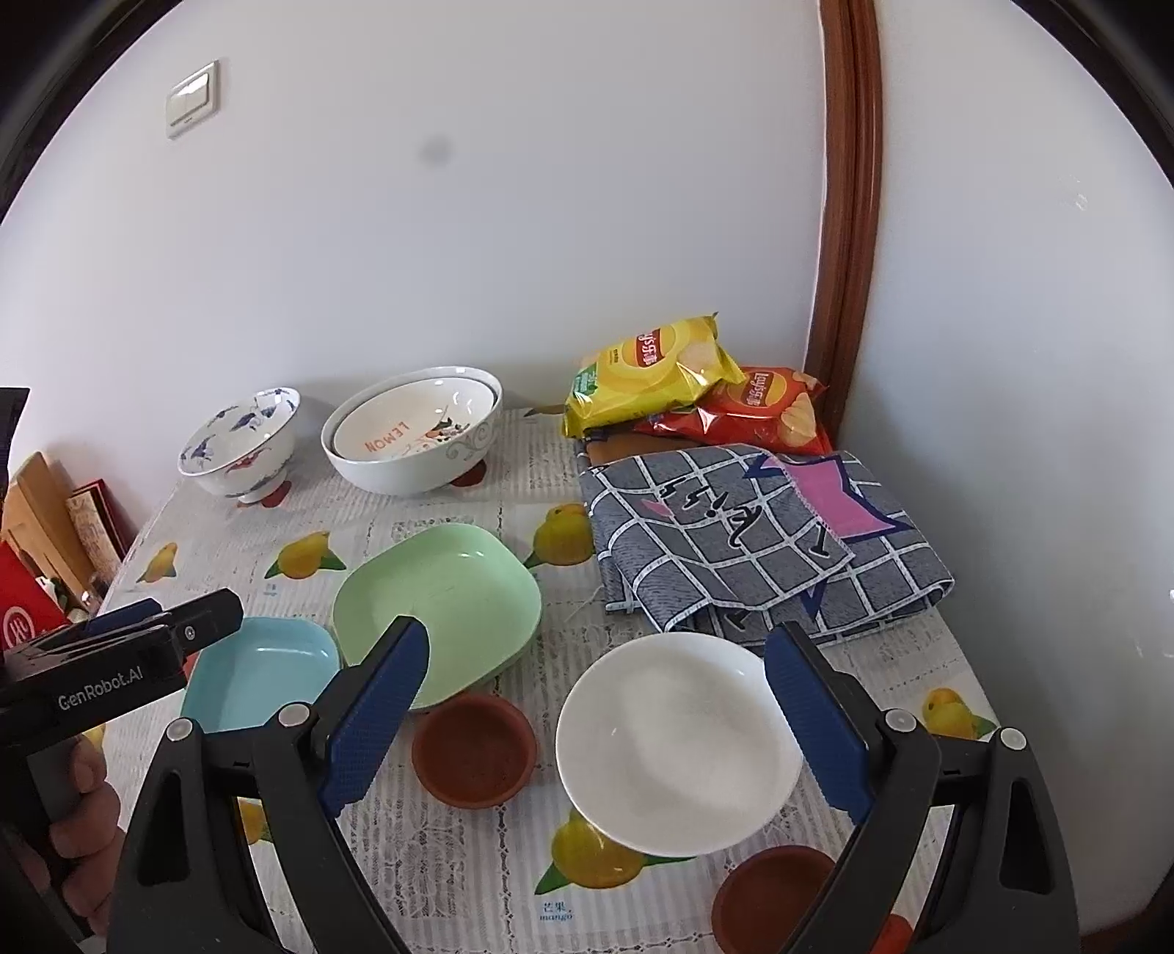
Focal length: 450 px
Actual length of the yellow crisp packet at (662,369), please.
0.163 m.
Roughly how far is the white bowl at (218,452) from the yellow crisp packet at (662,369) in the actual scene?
0.555 m.
